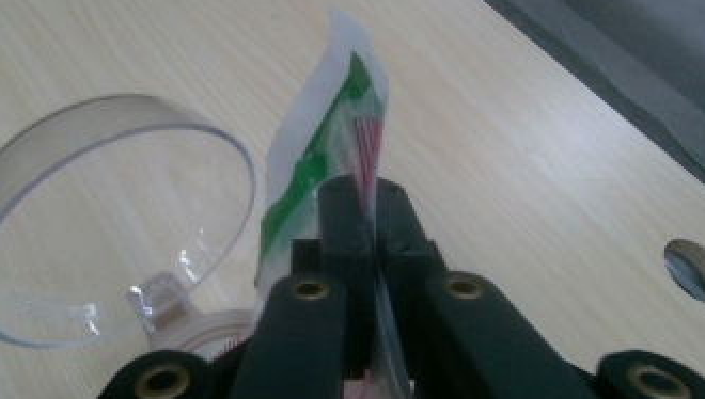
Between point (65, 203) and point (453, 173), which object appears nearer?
point (65, 203)

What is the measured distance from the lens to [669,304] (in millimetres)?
335

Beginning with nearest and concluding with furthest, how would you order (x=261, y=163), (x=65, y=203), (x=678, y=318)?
(x=65, y=203) → (x=261, y=163) → (x=678, y=318)

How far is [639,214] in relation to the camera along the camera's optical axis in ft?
1.21

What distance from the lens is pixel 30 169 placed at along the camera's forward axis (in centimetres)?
9.0

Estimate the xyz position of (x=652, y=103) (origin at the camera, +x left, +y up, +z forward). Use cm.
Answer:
(-88.1, 28.6, 143.3)

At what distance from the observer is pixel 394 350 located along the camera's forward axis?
78 mm

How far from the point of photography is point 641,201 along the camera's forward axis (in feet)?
1.23

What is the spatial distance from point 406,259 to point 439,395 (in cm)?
2.3

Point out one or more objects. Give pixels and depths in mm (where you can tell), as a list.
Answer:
- clear cup (105, 216)
- bag (347, 152): 115 mm

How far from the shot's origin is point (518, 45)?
43.1 centimetres

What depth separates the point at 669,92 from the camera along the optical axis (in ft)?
4.83

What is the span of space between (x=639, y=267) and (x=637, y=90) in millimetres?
1333

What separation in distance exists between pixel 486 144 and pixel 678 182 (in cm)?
16.5

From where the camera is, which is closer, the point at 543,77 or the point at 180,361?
the point at 180,361

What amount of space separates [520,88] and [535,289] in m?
0.18

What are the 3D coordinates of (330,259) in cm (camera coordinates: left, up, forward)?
(0.4, -1.0, 8.2)

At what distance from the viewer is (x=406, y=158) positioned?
0.34 metres
